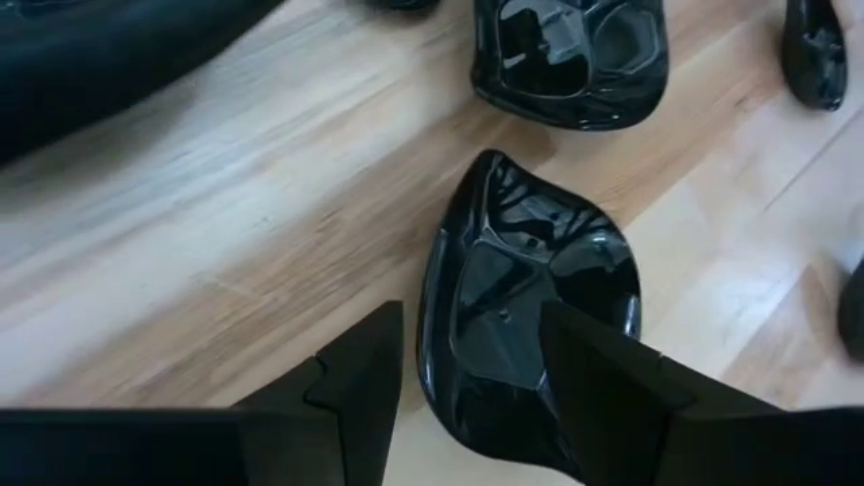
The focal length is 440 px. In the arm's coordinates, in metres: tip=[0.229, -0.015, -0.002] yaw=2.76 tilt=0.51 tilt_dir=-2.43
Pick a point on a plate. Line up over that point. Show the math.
Plate: pixel (525, 292)
Going straight down, the gripper lands at: (444, 317)
Error right in the picture ≈ 0.027 m
Error up in the picture ≈ 0.008 m
Picture right, in the arm's axes = (cos(yaw), sin(yaw)) = (cos(2.76), sin(2.76)) = (-0.928, 0.372)
Picture up, in the arm's axes = (-sin(yaw), cos(yaw)) = (-0.372, -0.928)
Move = error right * picture right + error up * picture up = 0.027 * (-0.928, 0.372) + 0.008 * (-0.372, -0.928) = (-0.028, 0.003) m
Goal = tip + move = (0.229, -0.015) + (-0.028, 0.003) = (0.201, -0.012) m
Length of the move = sqrt((-0.028)^2 + 0.003^2) = 0.028 m
Lined up already (within 0.02 m)? 0.028 >= 0.02, so no
